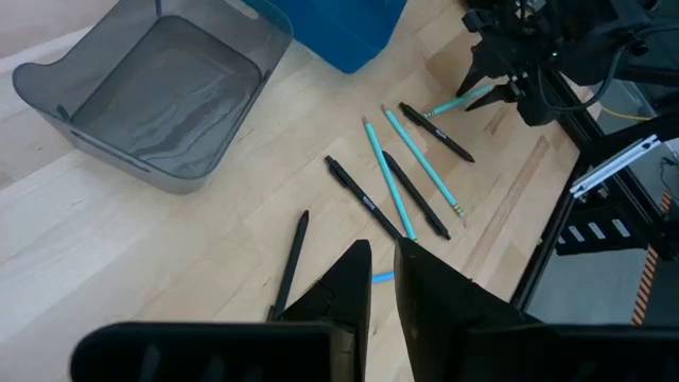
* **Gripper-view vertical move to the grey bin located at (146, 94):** up
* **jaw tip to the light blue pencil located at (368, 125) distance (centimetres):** 35
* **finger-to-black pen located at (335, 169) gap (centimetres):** 30
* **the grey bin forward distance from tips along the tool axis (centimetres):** 25
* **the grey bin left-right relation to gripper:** left
